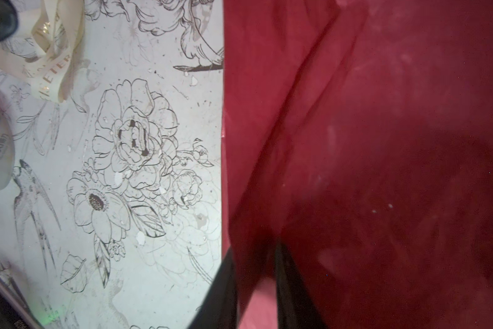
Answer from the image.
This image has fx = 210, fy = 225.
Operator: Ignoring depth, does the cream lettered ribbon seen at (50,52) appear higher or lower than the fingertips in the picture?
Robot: higher
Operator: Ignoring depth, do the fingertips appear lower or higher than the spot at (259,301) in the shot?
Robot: higher
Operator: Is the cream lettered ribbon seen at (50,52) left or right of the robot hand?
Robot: left
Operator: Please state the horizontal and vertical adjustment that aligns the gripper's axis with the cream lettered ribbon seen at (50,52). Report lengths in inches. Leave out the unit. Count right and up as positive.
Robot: -8.3, 2.5
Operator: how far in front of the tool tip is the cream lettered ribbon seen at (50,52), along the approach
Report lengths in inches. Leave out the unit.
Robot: 6.8
